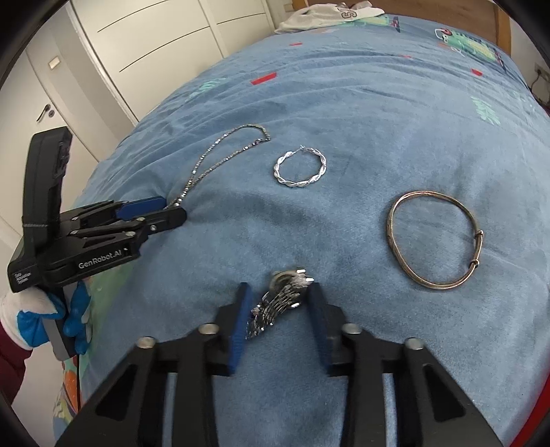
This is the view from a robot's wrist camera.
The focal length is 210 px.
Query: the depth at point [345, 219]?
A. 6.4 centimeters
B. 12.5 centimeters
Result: B
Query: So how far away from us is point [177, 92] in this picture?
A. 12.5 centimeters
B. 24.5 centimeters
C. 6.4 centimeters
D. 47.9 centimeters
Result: D
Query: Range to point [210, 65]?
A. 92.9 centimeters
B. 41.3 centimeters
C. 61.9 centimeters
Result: A
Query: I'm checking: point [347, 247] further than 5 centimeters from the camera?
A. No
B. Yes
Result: B
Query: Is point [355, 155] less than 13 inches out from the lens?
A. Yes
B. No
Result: A
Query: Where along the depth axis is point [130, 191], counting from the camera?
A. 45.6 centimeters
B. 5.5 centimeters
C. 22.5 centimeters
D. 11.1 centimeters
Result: C
